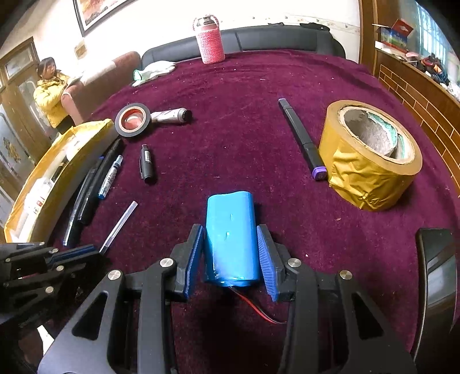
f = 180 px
Q: If a robot that mixes up left and right were told to grab the one on the left in this view, which of the blue battery pack or the yellow tape roll would it grab?
A: the yellow tape roll
Q: With a barrier placed midway between the yellow tape roll and the blue battery pack, which side of it in the image, left or right, would the arm reach to grab the yellow tape roll?
A: right
